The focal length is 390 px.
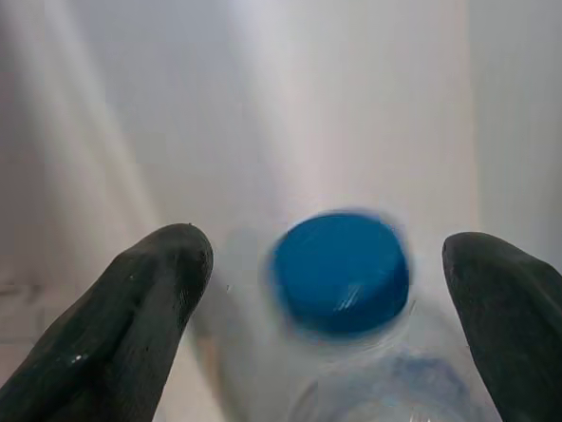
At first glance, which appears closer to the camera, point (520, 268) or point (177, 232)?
point (520, 268)

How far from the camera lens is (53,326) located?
65mm

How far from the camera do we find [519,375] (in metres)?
0.07

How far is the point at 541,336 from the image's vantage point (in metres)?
0.06

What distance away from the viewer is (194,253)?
0.295 ft

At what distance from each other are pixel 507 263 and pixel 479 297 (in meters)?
0.01

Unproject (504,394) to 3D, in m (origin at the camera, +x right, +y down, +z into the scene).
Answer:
(0.044, 0.036, 0.074)

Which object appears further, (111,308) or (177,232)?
(177,232)

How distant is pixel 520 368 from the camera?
70mm

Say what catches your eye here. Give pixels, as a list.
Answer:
- cap (340, 271)

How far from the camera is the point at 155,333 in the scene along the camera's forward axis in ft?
0.24

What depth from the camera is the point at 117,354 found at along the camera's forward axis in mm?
62

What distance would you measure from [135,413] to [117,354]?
0.01 meters

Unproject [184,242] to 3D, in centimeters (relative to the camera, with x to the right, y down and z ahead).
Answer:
(-2.2, 0.7, 9.0)

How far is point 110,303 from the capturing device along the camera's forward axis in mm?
66
